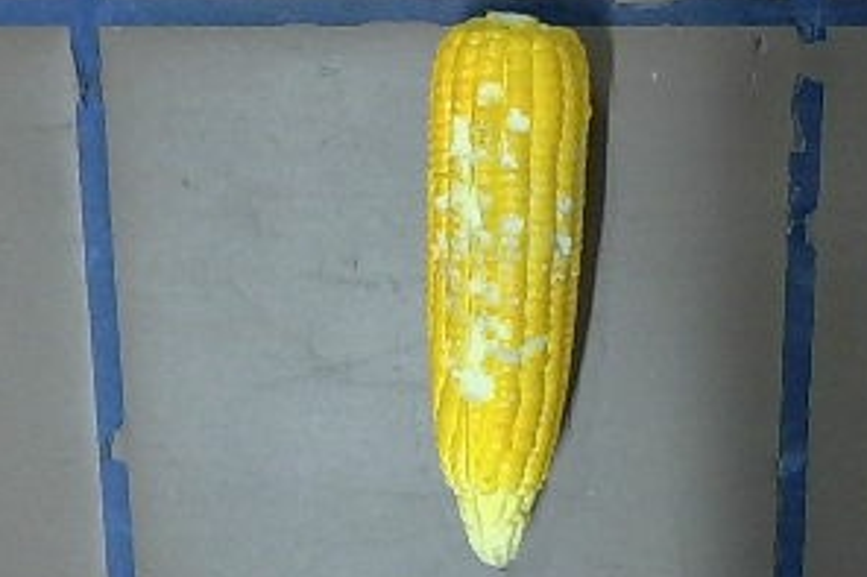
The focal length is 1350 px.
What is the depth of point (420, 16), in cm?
44.7
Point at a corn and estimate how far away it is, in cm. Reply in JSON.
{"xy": [511, 83], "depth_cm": 40.1}
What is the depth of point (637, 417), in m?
0.47
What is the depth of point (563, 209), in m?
0.42
